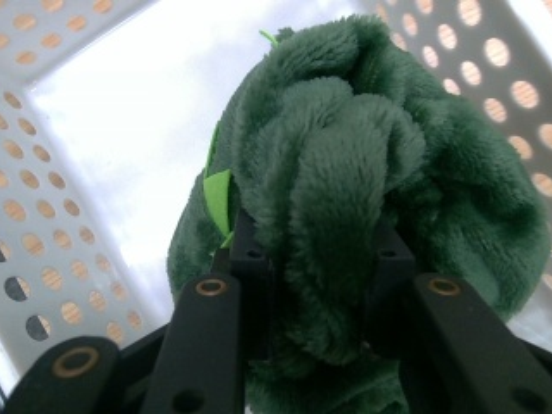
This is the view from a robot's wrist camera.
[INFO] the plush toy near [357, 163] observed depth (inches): 2.9
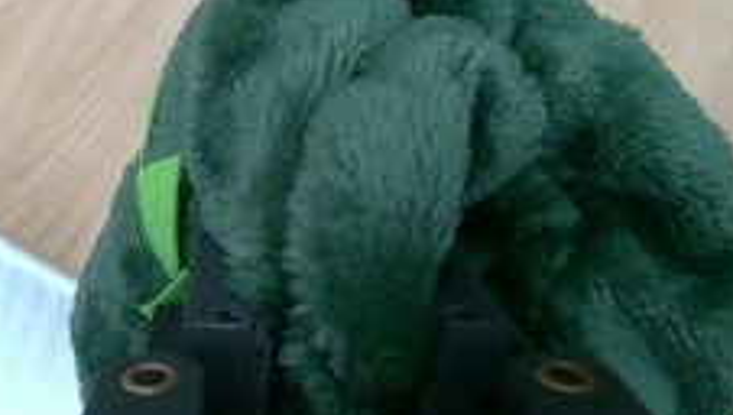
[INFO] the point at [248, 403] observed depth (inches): 3.0
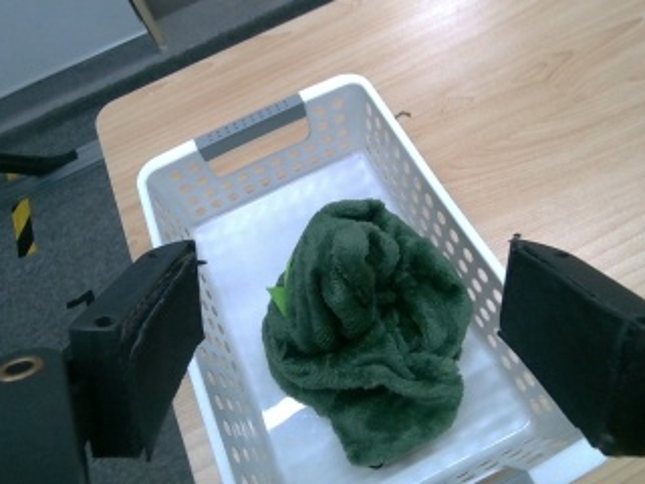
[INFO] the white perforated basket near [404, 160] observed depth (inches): 11.1
